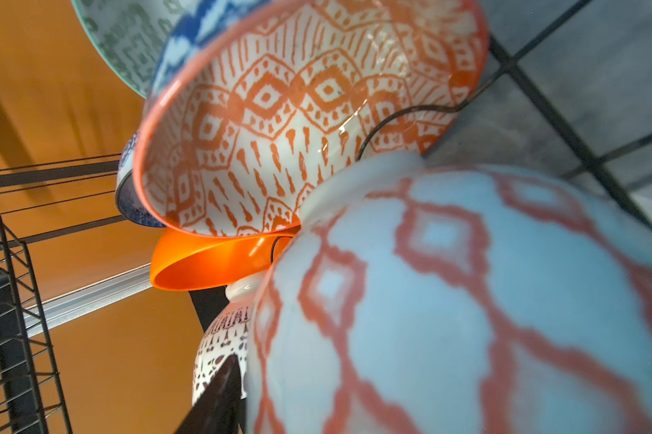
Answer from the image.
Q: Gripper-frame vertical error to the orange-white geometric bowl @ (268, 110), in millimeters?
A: 73 up
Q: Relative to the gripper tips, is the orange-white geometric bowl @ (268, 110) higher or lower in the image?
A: higher
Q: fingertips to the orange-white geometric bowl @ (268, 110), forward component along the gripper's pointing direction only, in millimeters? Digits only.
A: 78
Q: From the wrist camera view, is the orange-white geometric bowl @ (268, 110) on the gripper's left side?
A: yes
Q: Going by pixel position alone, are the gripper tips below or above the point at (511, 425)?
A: above
